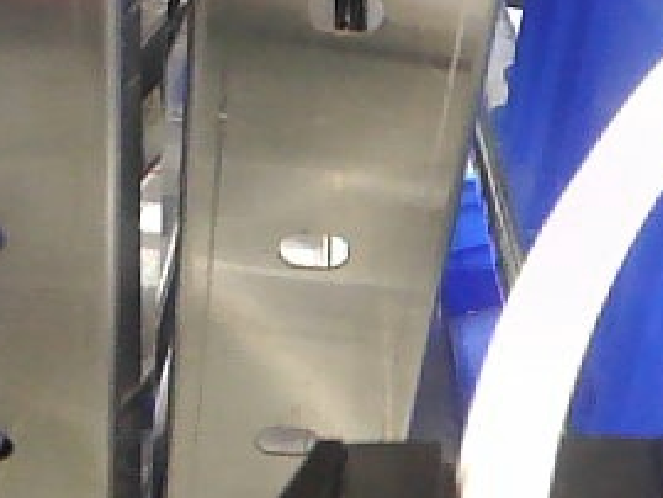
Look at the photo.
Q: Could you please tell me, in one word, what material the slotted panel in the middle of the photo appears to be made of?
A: Metal
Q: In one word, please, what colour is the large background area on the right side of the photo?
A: Blue
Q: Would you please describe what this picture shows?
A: The picture shows a close-up of shiny metal panels with oval slots, with a bright white curved strip and blue surfaces on the right and dark parts along the bottom edge.
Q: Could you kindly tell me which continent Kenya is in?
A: It is in Africa.
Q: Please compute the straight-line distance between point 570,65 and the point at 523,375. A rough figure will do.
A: 331 millimeters.
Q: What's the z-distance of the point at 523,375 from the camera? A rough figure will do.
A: 110 millimeters.
